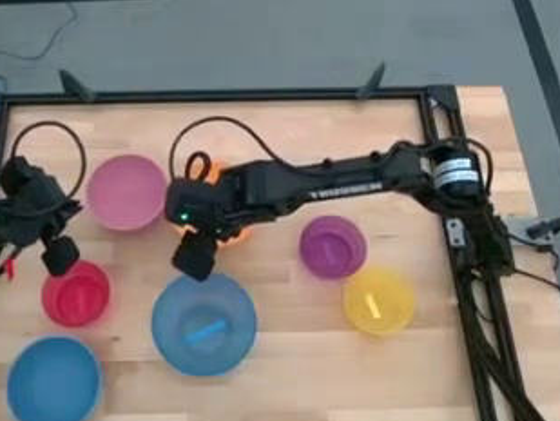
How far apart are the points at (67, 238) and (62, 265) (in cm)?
3.9
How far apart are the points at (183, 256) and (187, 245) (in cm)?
1.8
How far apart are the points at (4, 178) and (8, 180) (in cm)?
0.9
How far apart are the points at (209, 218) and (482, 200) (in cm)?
34.9
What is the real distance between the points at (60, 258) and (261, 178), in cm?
30.9
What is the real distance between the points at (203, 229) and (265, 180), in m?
0.18
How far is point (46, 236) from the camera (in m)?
0.84
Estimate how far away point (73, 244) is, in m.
0.83
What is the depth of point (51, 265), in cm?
83.5
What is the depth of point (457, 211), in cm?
71.8
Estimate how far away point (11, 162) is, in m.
0.86
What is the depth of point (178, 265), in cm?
87.5
